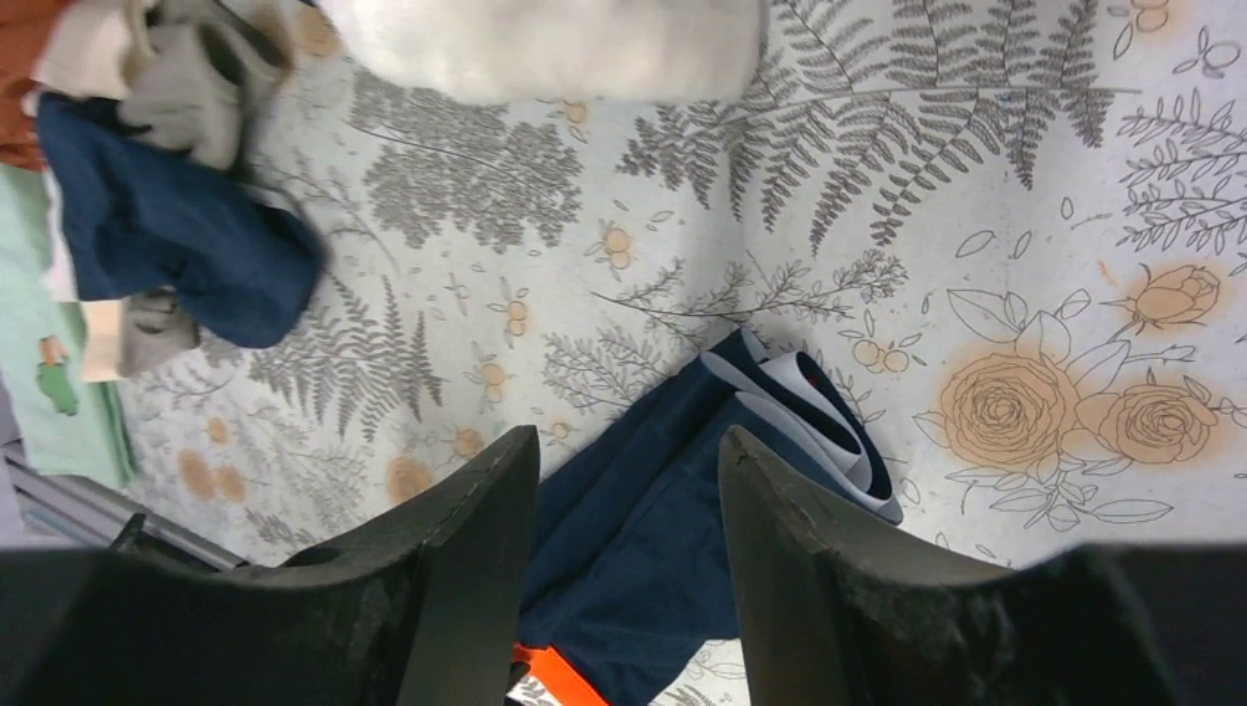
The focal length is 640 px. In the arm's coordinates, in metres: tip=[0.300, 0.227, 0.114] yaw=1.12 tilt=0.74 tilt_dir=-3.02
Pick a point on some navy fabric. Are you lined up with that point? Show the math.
Navy fabric: pixel (166, 227)
Going straight down, the gripper lands at: (741, 349)
Error right in the image ≈ -0.310 m
Error up in the image ≈ 0.038 m
Image right, in the arm's axes = (cos(yaw), sin(yaw)) = (cos(1.12), sin(1.12)) = (0.436, 0.900)
Image up, in the arm's axes = (-sin(yaw), cos(yaw)) = (-0.900, 0.436)
Move = error right × image right + error up × image up = -0.310 × (0.436, 0.900) + 0.038 × (-0.900, 0.436) = (-0.169, -0.262) m
Target = tip + move = (0.300, 0.227) + (-0.169, -0.262) = (0.131, -0.035) m
Distance to move = √((-0.169)² + (-0.262)²) = 0.312 m
Lined up (within 0.02 m)? 0.312 ≥ 0.02, so no
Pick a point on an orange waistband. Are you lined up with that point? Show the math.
Orange waistband: pixel (552, 669)
Going straight down, the gripper lands at: (741, 349)
Error right in the image ≈ -0.084 m
Error up in the image ≈ -0.168 m
Image right, in the arm's axes = (cos(yaw), sin(yaw)) = (cos(1.12), sin(1.12)) = (0.436, 0.900)
Image up, in the arm's axes = (-sin(yaw), cos(yaw)) = (-0.900, 0.436)
Move = error right × image right + error up × image up = -0.084 × (0.436, 0.900) + (-0.168) × (-0.900, 0.436) = (0.115, -0.149) m
Target = tip + move = (0.300, 0.227) + (0.115, -0.149) = (0.415, 0.078) m
Distance to move = √(0.115² + (-0.149)²) = 0.188 m
Lined up (within 0.02 m)? 0.188 ≥ 0.02, so no
